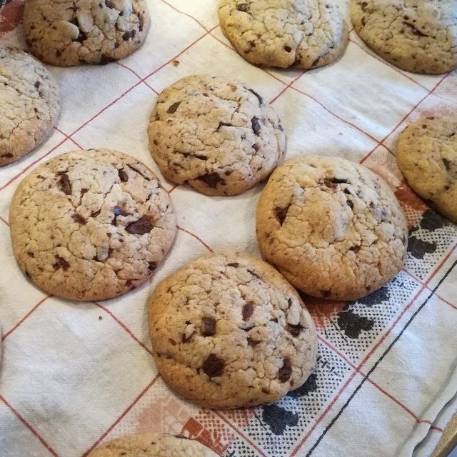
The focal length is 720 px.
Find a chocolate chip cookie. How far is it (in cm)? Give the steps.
Pixel: (230, 333)
Edges: (151, 298), (313, 365)
Apparent size = √((313 - 151)² + (365 - 298)²) = 175 px
True size ≈ 7.9 cm
Distance from the camera = focal length × true size / apparent size = 720 × 7.9 / 175 = 32.5 cm
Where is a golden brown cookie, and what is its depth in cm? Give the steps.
Pixel: (91, 225)
Edges: (13, 236), (173, 212)
Apparent size = √((173 - 13)² + (236 - 212)²) = 162 px
True size ≈ 7.7 cm
Distance from the camera = focal length × true size / apparent size = 720 × 7.7 / 162 = 34.2 cm
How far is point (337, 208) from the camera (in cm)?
35.2
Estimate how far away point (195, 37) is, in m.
0.427
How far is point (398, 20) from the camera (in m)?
0.428
